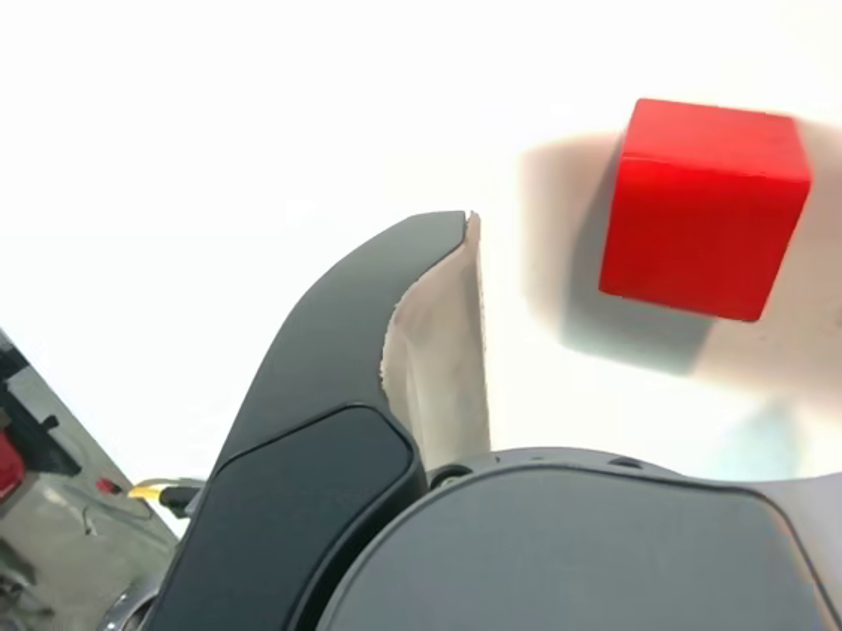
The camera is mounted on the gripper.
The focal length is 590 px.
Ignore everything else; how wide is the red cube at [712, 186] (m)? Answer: About 0.036 m.
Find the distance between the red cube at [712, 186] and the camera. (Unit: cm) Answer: Looks like 11.9 cm.
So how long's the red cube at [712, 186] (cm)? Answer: 5.1 cm.
